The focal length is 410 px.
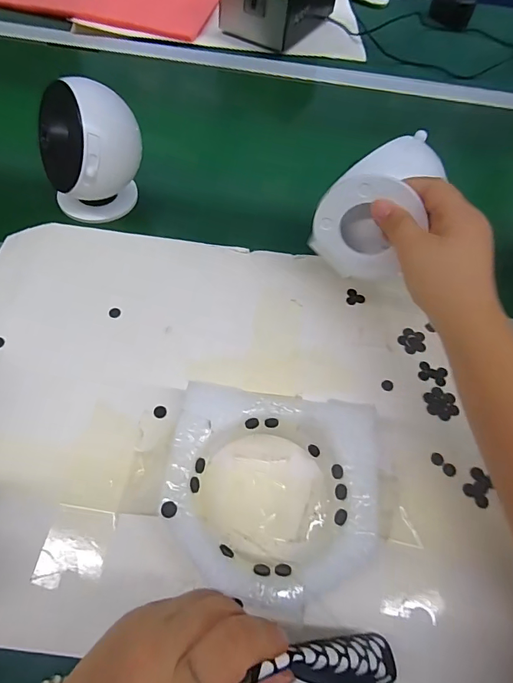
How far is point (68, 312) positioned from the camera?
37.7 cm

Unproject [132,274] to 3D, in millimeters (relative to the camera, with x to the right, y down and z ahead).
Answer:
(-124, -67, 402)

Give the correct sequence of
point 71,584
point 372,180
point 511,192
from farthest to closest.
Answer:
1. point 511,192
2. point 372,180
3. point 71,584

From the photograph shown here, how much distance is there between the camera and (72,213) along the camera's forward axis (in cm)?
43.3

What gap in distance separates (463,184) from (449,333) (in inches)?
30.63

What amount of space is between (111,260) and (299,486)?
0.276m

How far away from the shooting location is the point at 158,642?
17.7cm

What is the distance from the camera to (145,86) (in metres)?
1.065

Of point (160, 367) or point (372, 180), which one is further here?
point (160, 367)

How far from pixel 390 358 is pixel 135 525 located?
25.6cm

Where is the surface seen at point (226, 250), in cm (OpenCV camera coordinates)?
(-3.2, -9.4, 41.9)

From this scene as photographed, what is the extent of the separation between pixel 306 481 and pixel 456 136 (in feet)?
2.911

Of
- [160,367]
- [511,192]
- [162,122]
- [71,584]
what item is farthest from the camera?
[162,122]

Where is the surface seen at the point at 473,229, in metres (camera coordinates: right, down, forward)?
(0.144, -0.075, 0.280)

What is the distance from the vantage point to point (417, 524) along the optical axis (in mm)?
317

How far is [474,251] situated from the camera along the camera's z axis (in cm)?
28.0

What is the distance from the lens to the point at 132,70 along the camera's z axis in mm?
1044

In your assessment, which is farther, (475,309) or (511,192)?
(511,192)

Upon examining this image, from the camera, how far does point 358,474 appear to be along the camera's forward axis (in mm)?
296

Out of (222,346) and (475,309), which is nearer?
(475,309)

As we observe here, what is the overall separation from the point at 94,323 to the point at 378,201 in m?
0.264

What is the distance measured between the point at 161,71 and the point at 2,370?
3.358 ft

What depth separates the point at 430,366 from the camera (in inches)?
15.31
